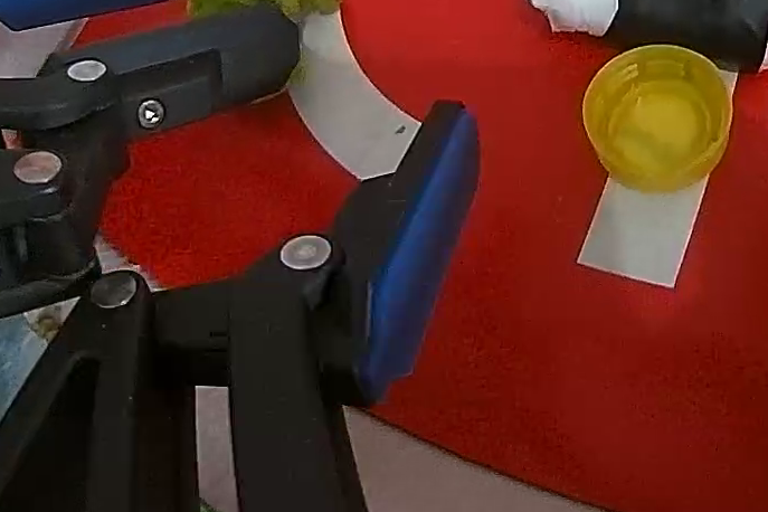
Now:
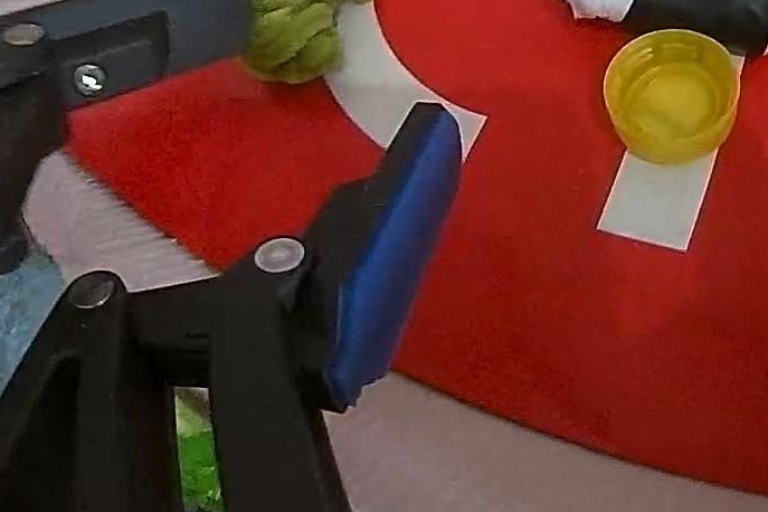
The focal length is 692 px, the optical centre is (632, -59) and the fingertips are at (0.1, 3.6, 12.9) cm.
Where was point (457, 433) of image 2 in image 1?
[432, 485]
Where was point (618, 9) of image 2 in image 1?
[600, 22]
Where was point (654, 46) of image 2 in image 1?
[639, 62]
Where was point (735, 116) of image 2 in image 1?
[727, 139]
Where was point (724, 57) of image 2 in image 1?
[715, 74]
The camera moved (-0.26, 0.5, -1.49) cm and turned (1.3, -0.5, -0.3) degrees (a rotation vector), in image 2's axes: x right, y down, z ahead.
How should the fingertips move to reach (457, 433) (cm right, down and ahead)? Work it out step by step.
In image 1: (432, 485)
Lens distortion: too large to triangulate
Estimated depth ~ 10.3 cm
Right of the camera ~ -3.3 cm
Down from the camera ~ 9.3 cm
Offset = (right, down, depth) - fingertips = (-3.3, 9.3, 10.3) - (0.1, 3.6, 12.9) = (-3.4, 5.7, -2.6) cm
Is that point where the fingertips would close? no
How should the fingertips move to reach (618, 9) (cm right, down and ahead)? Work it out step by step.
In image 1: (600, 22)
Lens distortion: small
Without the rotation = (600, 22) rotated by (-1.3, 0.5, 0.3) degrees = (605, 38)
Disparity in y = 38 - 9 = 29 px
Pixels from centre = 38 - (-59) = 97 px
Depth = (focal length * move down - pixels from centre * move ahead) / disparity = (692 * 0.5 - 97 * (-1.49)) / 29 = (346 - (-144.53)) / 29 = 490.53 / 29 = 16.9 cm
Right of the camera = (x - centre x) * depth / focal length = (618 - 632) * 16.9 / 692 = -0.3 cm
Down from the camera = (y - centre y) * depth / focal length = (9 - (-59)) * 16.9 / 692 = 1.7 cm
Offset = (right, down, depth) - fingertips = (-0.3, 1.7, 16.9) - (0.1, 3.6, 12.9) = (-0.4, -1.9, 4.0) cm
Is that point where the fingertips would close? no
